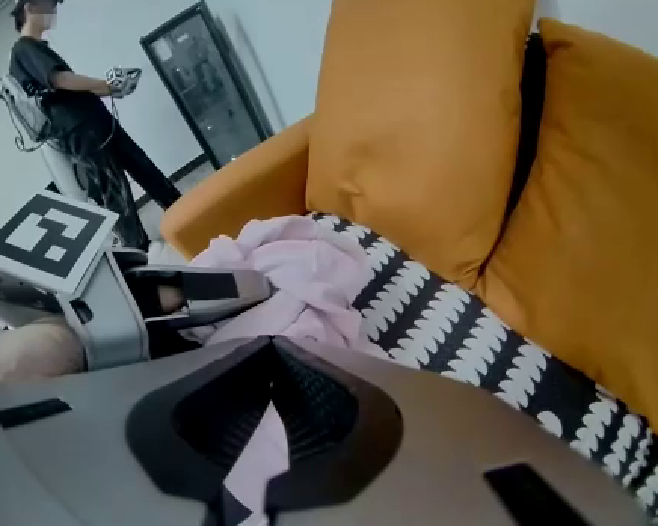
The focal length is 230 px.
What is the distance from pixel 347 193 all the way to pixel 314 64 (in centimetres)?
63.9

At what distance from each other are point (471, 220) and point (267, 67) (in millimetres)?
1114

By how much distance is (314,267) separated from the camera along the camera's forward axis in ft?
0.623

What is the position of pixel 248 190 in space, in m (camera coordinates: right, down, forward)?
(-0.150, -0.135, 0.393)

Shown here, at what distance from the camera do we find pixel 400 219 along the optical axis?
0.318m

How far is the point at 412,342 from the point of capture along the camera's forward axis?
0.299 meters

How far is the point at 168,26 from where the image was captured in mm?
505

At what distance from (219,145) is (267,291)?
127.2 centimetres

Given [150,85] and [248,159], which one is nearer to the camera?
[248,159]

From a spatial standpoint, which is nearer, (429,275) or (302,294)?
(302,294)

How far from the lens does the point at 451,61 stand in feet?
0.650

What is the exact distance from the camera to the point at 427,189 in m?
0.274

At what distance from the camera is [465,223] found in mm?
269

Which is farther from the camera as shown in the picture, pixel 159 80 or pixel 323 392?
pixel 159 80

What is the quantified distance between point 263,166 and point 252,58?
0.965 meters

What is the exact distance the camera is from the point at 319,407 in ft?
0.273

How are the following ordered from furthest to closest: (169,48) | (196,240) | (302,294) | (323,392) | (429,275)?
(169,48), (196,240), (429,275), (302,294), (323,392)

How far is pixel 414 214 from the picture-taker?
0.301 metres

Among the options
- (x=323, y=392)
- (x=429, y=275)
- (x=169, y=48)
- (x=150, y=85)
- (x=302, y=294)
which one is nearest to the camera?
(x=323, y=392)

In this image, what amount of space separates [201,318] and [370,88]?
34.6 centimetres

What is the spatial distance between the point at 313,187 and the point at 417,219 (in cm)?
20.7

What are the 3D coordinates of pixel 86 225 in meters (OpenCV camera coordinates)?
(-0.131, -0.015, 0.081)

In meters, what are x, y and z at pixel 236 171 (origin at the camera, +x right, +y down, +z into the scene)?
(-0.173, -0.174, 0.382)
